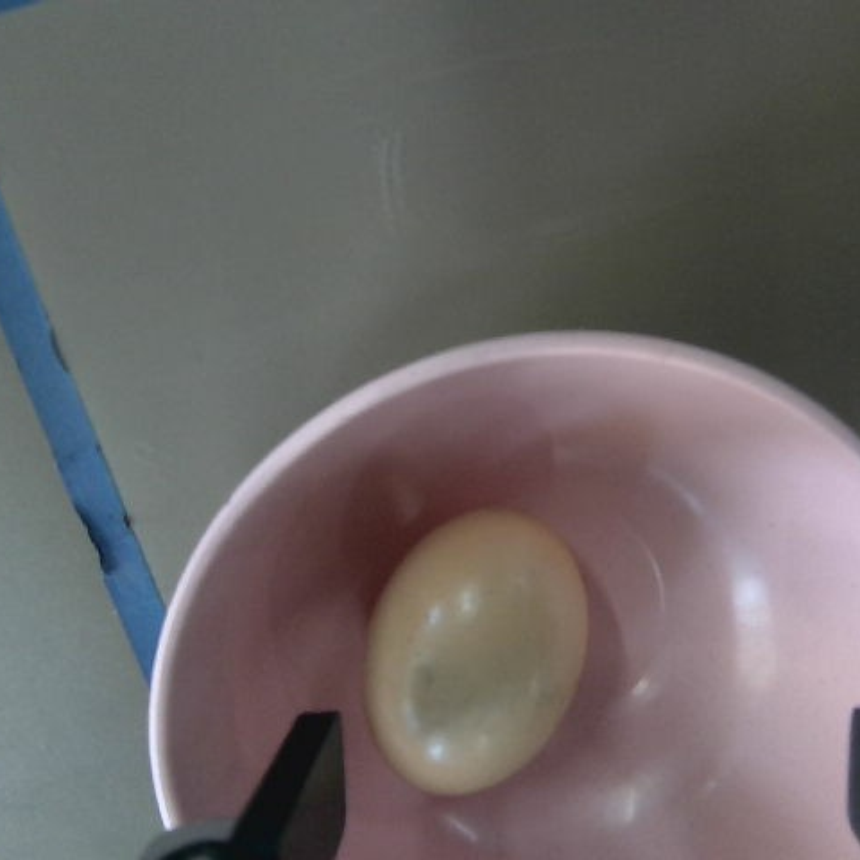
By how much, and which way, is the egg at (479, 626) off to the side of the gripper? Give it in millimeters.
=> 21 millimeters left, approximately.
